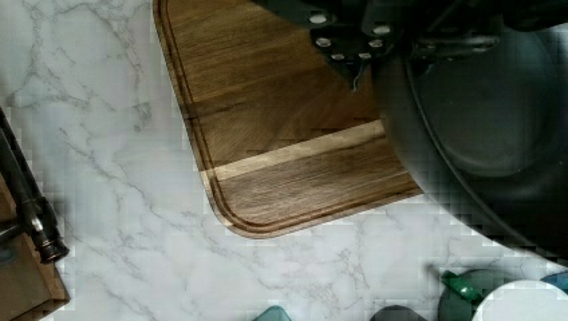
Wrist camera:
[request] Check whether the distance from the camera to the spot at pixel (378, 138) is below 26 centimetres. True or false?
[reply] false
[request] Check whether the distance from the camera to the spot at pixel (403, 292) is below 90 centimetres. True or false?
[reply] true
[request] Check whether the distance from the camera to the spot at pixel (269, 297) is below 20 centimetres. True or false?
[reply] false
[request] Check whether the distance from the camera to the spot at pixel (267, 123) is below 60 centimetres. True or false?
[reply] true
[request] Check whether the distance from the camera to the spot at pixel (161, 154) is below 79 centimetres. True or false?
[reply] true
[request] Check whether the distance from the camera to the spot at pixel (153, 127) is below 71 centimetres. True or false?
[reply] true
